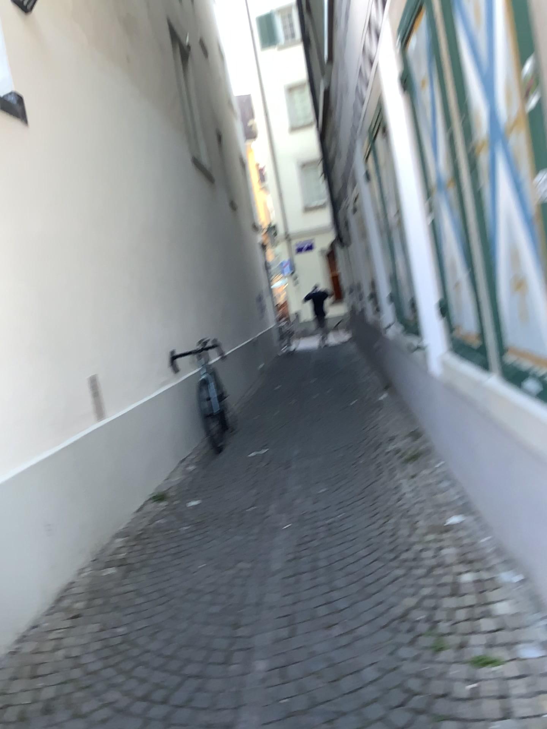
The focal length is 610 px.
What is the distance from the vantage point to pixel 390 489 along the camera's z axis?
3.69m

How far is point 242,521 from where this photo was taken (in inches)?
144

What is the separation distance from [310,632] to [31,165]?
9.43ft

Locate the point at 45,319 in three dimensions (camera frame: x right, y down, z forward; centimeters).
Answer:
(-125, -21, 334)

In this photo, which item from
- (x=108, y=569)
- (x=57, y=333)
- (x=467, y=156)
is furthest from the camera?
(x=57, y=333)

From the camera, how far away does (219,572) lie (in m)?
2.96

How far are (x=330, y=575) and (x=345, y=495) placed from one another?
42.4 inches

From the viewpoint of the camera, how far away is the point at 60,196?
3785mm

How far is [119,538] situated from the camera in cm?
355

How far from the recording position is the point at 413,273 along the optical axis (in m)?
3.59

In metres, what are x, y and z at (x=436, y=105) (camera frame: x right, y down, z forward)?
(0.63, -0.96, 2.31)

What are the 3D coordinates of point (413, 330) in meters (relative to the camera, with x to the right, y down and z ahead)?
(0.96, -0.18, 4.10)

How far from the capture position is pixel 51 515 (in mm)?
2984

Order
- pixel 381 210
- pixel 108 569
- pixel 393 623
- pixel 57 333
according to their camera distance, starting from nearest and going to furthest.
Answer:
1. pixel 393 623
2. pixel 108 569
3. pixel 57 333
4. pixel 381 210

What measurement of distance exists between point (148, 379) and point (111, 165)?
173 centimetres

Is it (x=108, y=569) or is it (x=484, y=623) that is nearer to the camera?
(x=484, y=623)

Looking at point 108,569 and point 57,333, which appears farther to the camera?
point 57,333

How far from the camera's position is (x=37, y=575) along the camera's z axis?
276 cm

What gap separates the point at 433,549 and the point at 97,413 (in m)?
2.21

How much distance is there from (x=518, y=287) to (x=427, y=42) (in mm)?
1094

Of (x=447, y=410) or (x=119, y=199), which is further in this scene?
(x=119, y=199)

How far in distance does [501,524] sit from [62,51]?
4.07 meters

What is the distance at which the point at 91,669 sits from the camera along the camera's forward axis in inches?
88.9
